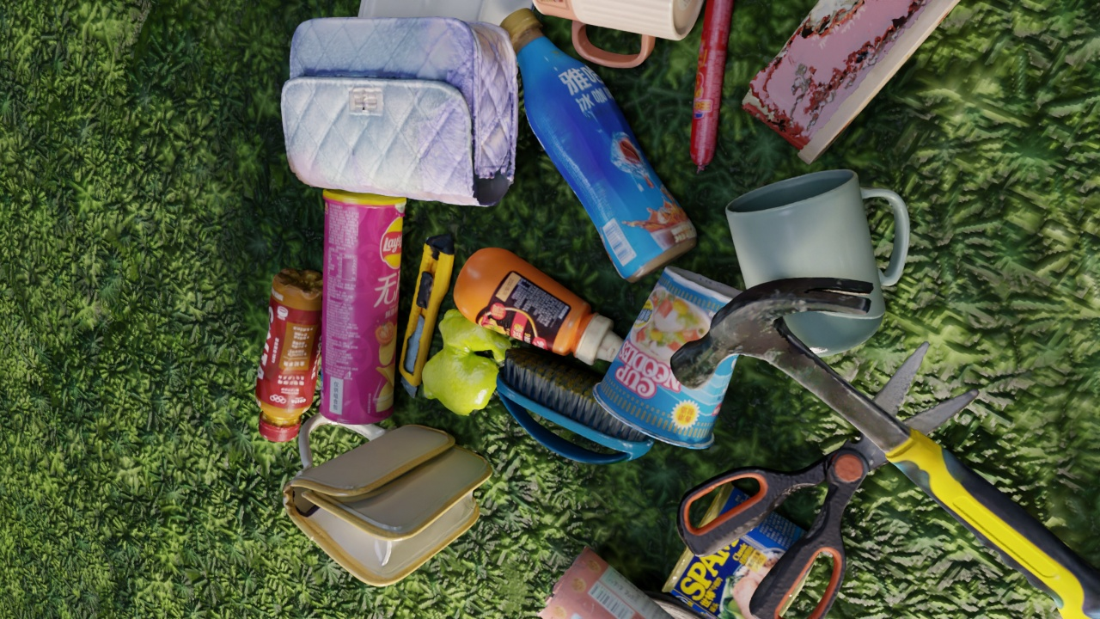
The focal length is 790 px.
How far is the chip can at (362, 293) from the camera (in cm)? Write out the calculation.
Opposite edges: (365, 194), (360, 424)
True size across the line of sight ≈ 21.0 cm
Size in the image = √((365 - 360)² + (424 - 194)²) = 230 px
Distance from the camera = focal length × true size / size in the image = 790 × 21.0 / 230 = 72.1 cm
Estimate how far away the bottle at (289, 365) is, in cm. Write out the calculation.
Opposite edges: (302, 270), (277, 441)
True size across the line of sight ≈ 17.2 cm
Size in the image = √((302 - 277)² + (441 - 270)²) = 173 px
Distance from the camera = focal length × true size / size in the image = 790 × 17.2 / 173 = 78.5 cm
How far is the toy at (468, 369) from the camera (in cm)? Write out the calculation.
Opposite edges: (478, 325), (447, 408)
True size across the line of sight ≈ 7.9 cm
Size in the image = √((478 - 447)² + (408 - 325)²) = 89 px
Distance from the camera = focal length × true size / size in the image = 790 × 7.9 / 89 = 70.1 cm
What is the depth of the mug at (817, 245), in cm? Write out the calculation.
Opposite edges: (823, 170), (823, 356)
True size across the line of sight ≈ 12.3 cm
Size in the image = 356 - 170 = 186 px
Distance from the camera = focal length × true size / size in the image = 790 × 12.3 / 186 = 52.2 cm
